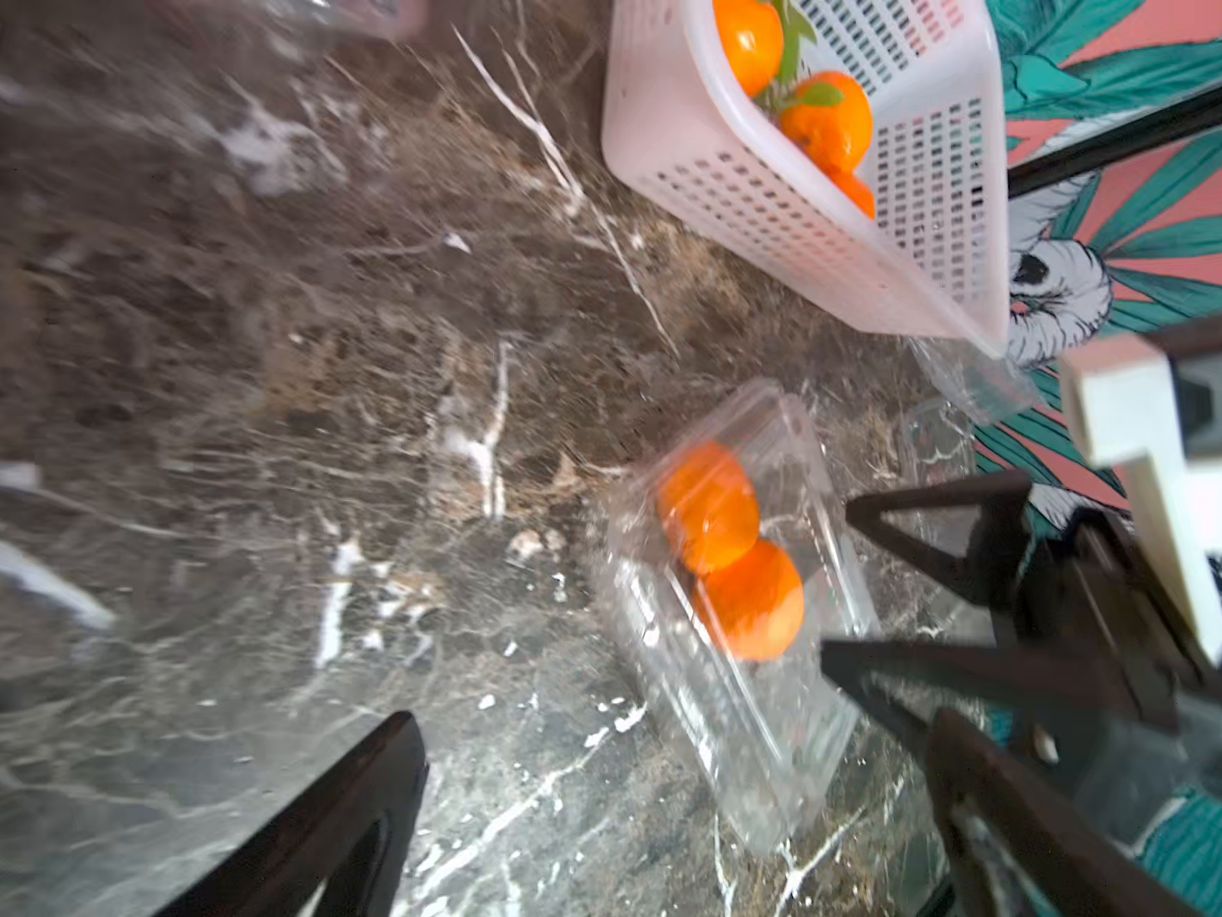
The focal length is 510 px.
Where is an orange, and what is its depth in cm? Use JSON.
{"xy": [751, 594], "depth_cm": 25.3}
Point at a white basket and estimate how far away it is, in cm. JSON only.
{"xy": [908, 272], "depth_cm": 26.1}
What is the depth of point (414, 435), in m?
0.20
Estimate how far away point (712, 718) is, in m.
0.30
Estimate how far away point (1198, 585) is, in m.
0.15
